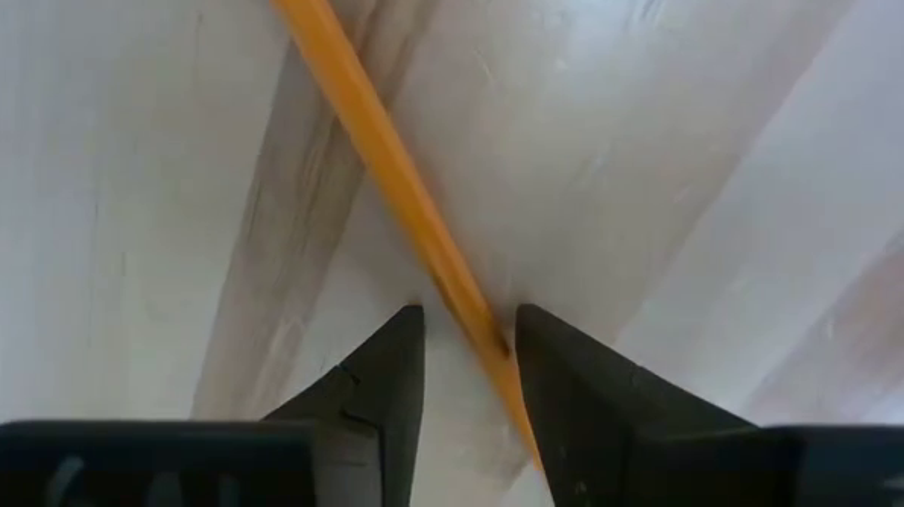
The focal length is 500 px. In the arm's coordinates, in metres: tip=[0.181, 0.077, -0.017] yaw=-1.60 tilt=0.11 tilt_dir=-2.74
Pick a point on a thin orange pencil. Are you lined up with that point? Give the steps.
Thin orange pencil: at (379, 141)
Going straight down, the gripper lands at: (475, 321)
Offset right in the image ≈ -0.018 m
Offset up in the image ≈ 0.042 m
Image right, in the arm's axes = (cos(yaw), sin(yaw)) = (cos(-1.60), sin(-1.60)) = (-0.029, -1.000)
Image up, in the arm's axes = (-sin(yaw), cos(yaw)) = (1.000, -0.029)
Move = offset right * image right + offset up * image up = -0.018 * (-0.029, -1.000) + 0.042 * (1.000, -0.029) = (0.043, 0.017) m
Target = tip + move = (0.181, 0.077) + (0.043, 0.017) = (0.224, 0.094) m
Length of the move = sqrt(0.043^2 + 0.017^2) = 0.046 m
Lined up (within 0.02 m)? 0.046 >= 0.02, so no
